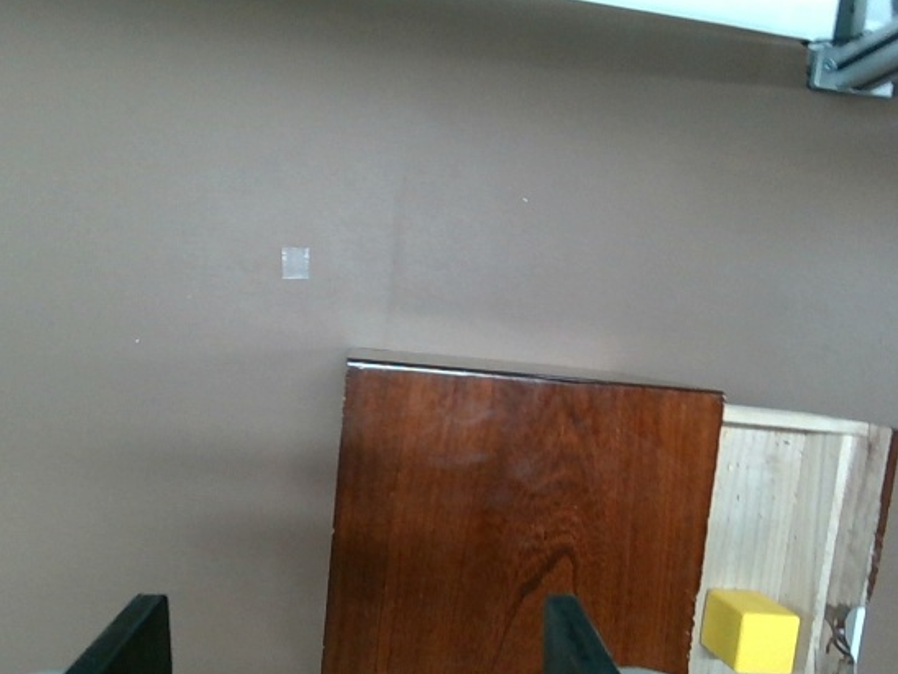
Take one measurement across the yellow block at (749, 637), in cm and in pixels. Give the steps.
True span ≈ 6.7 cm
Edges: (747, 673), (752, 591)
Apparent span = √((752 − 747)² + (673 − 591)²) = 82 px
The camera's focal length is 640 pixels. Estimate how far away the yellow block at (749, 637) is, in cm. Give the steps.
Depth = focal length × true span / apparent span = 640 × 6.7 / 82 = 52.3 cm
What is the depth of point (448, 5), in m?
0.596
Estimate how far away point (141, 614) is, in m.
0.140
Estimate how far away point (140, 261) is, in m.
0.595
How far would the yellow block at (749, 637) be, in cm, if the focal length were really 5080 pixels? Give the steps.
Depth = focal length × true span / apparent span = 5080 × 6.7 / 82 = 415.1 cm
